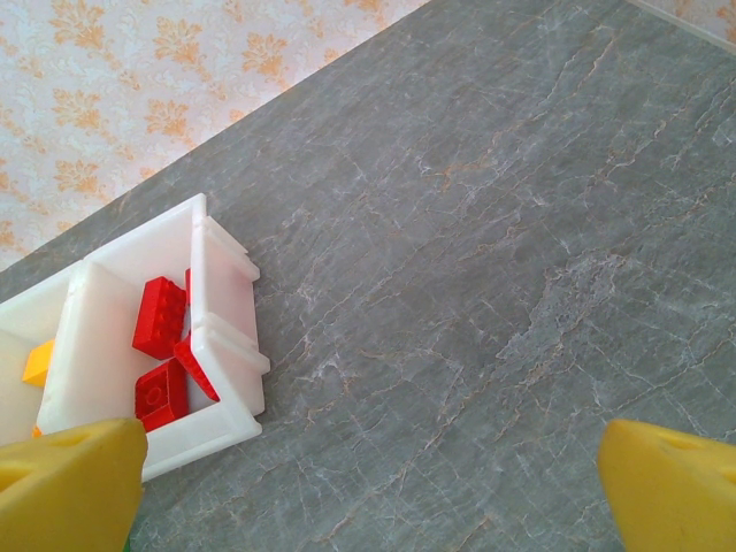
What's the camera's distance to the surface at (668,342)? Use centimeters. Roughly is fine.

The camera is 24cm from the surface at (668,342).

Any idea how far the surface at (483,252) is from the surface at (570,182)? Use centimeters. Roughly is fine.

About 8cm apart.

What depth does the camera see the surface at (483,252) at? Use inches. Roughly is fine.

Depth: 12in.

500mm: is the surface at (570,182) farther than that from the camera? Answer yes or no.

no

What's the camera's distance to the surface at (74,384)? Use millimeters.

Close to 298mm.

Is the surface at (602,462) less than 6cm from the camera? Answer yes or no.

no

